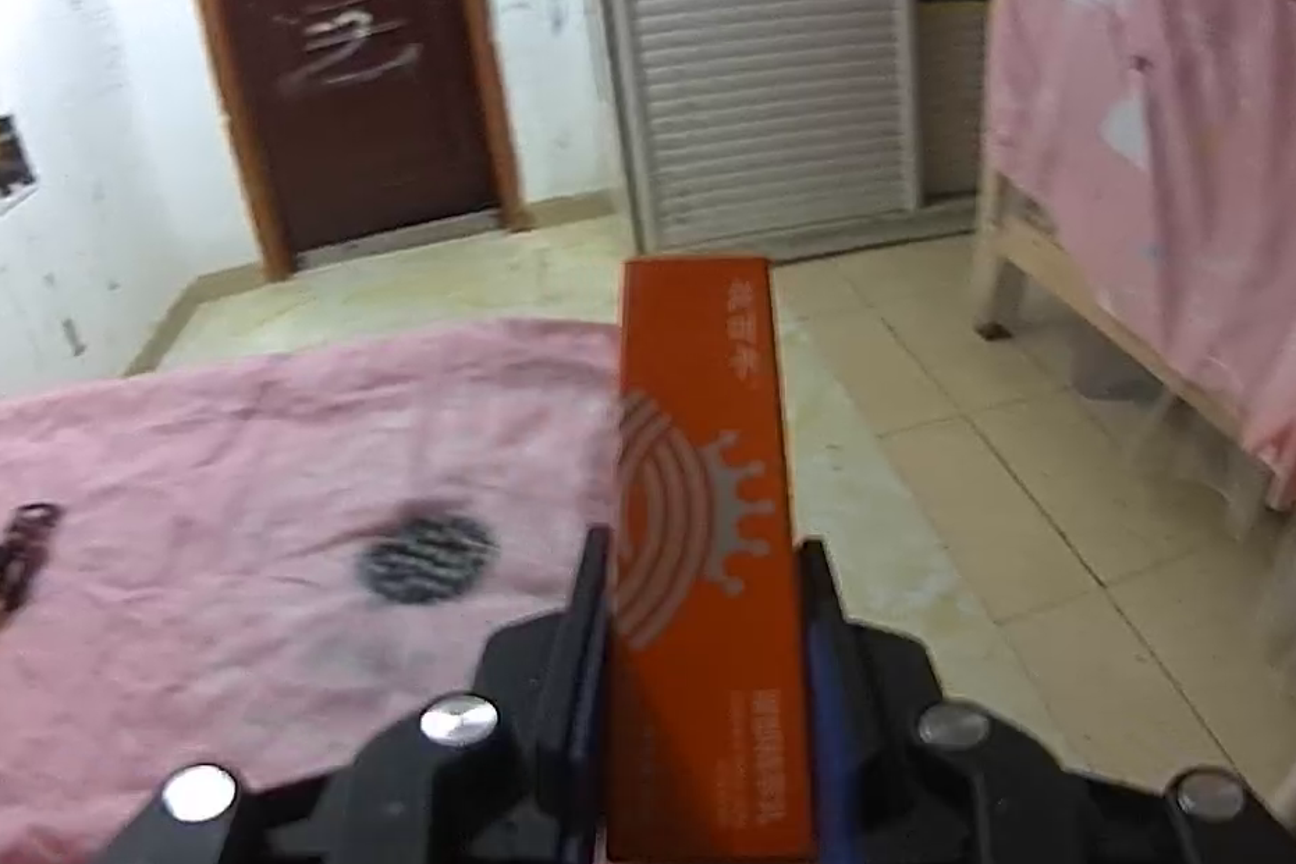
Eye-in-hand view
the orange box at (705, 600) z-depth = 10.2 cm
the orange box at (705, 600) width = 2.2 cm
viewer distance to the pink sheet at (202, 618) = 26.2 cm
